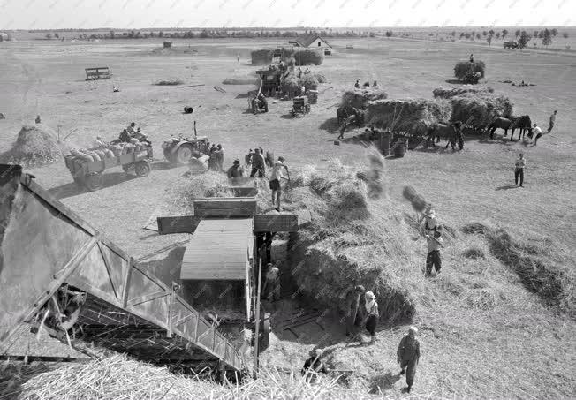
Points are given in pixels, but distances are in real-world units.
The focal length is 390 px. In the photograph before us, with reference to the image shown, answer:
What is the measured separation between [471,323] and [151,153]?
13.5m

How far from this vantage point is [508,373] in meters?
6.73

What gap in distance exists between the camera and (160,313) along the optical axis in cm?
373

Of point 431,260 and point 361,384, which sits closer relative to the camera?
point 361,384

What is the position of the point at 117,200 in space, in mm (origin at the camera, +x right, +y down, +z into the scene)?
(-6064, 0, 13859)

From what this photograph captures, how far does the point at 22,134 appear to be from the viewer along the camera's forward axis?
1772cm

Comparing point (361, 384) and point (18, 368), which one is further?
point (361, 384)

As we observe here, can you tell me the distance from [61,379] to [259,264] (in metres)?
5.36

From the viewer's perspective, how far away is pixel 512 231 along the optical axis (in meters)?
10.7

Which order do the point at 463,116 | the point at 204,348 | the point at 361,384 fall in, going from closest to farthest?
the point at 204,348 < the point at 361,384 < the point at 463,116

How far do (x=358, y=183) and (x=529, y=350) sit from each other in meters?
5.12

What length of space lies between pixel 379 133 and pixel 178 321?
61.9ft

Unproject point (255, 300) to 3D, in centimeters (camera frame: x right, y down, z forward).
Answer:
(-63, 197, 761)

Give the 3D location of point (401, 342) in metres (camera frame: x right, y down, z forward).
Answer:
(1.89, 2.37, 6.46)

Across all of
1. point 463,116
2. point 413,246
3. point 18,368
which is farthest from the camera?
point 463,116

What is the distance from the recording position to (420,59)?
63.8 metres

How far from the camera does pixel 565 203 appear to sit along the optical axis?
536 inches

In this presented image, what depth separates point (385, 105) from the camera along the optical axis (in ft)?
71.0

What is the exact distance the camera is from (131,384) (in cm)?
311

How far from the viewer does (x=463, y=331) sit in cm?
768

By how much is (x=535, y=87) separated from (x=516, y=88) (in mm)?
1918

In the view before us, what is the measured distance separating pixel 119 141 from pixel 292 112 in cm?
1311

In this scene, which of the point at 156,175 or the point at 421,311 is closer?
the point at 421,311
